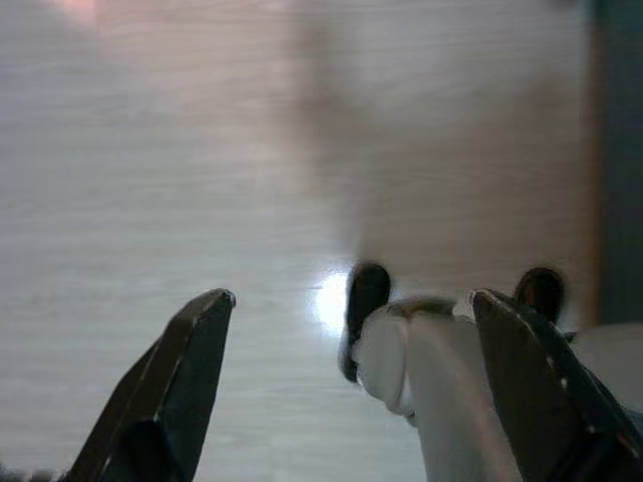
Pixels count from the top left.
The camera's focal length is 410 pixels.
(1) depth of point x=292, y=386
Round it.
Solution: 26 in
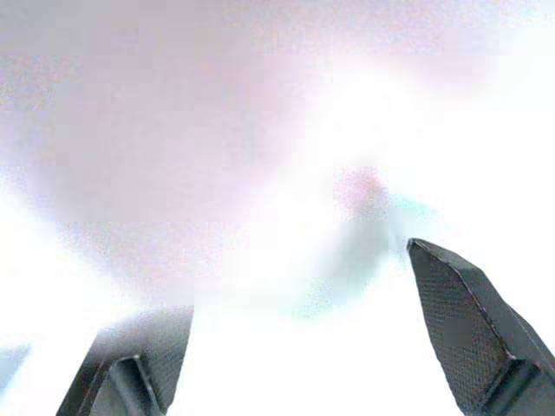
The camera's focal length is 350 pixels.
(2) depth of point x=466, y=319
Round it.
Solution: 3 in
